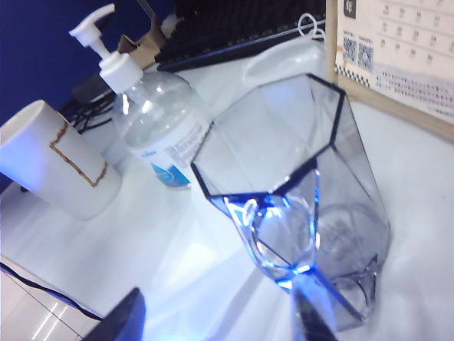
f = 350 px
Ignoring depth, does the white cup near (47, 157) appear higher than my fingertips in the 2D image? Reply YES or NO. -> YES.
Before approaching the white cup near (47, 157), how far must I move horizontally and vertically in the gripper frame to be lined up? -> Left by 0.192 m and down by 0.097 m.
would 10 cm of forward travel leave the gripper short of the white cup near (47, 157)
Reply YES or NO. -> YES.
